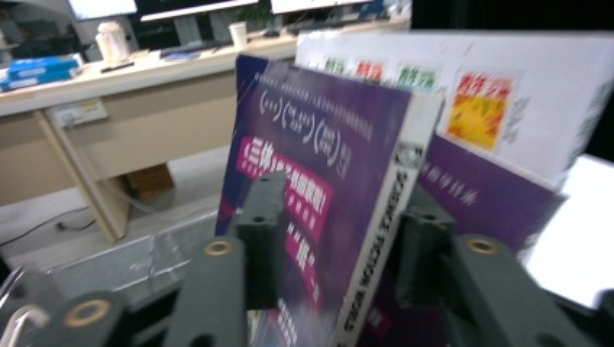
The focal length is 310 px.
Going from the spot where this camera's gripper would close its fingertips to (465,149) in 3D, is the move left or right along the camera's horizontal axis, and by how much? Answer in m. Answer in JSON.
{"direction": "right", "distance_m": 0.043}

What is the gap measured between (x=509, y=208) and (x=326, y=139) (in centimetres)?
5.8

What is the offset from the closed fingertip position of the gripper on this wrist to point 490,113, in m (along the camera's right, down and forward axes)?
(0.065, -0.031, 0.015)

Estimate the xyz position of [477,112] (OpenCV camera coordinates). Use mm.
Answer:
(73, -26, 131)

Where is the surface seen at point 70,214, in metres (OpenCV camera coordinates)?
(-1.322, 0.233, 1.750)

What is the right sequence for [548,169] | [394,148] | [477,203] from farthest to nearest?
[548,169], [477,203], [394,148]

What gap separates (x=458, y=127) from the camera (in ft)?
0.454

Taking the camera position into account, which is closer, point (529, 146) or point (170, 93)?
point (529, 146)

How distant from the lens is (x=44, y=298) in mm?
220

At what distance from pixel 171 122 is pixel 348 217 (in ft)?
4.625

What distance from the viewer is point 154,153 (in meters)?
1.401

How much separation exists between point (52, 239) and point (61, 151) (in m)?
0.617

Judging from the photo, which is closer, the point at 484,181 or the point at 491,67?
the point at 484,181

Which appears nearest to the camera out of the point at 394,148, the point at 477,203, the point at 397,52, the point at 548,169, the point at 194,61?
the point at 394,148

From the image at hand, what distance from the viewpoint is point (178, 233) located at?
0.263m

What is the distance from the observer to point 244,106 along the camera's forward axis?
21.8 centimetres

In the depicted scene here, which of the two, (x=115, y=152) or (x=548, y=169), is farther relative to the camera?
(x=115, y=152)

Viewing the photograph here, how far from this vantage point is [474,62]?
0.423 ft

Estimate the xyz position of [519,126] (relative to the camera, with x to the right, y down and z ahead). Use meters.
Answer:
(0.083, -0.018, 0.120)

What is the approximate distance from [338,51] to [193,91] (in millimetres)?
1269

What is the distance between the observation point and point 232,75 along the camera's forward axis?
1.366 m

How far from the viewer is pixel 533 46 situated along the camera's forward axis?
4.44 inches

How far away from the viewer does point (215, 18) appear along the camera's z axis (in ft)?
5.552

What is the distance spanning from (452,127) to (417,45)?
0.142ft

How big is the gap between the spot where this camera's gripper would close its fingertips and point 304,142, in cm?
3.3

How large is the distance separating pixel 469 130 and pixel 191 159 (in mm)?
2222

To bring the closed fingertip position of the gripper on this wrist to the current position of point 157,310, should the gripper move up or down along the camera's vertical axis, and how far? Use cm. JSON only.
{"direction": "down", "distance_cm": 2.3}
